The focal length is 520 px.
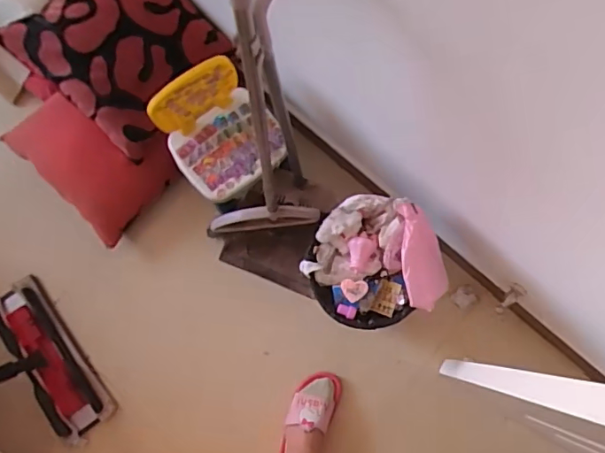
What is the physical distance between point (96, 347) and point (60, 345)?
0.252 feet

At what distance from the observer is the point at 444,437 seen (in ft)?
3.801

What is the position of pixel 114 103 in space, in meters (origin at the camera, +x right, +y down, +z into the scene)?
(-0.415, -0.272, 1.173)

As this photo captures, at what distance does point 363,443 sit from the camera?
1143mm

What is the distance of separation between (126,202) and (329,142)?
516 mm

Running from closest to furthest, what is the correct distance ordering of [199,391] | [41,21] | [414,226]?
[414,226], [41,21], [199,391]

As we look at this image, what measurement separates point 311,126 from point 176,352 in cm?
68.6

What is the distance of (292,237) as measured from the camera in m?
1.200

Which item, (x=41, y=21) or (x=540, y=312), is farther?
(x=41, y=21)

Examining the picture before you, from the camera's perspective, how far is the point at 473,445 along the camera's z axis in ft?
3.806

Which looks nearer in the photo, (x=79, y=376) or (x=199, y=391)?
(x=79, y=376)

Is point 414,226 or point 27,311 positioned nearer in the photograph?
point 414,226

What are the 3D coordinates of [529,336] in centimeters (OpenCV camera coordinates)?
(54.7, 26.6, 121.3)

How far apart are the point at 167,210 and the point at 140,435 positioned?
0.581 metres

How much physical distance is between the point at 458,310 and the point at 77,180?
3.150 ft

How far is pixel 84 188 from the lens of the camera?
4.109 ft

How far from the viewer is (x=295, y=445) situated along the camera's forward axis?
3.674 feet

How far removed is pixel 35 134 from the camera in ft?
4.073

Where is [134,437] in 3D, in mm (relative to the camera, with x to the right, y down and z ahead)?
(-424, 535, 1338)

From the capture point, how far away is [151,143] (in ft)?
4.067

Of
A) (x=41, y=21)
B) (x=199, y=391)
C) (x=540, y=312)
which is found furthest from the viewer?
(x=199, y=391)

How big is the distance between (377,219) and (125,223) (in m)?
0.637

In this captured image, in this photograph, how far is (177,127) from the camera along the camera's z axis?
1152mm
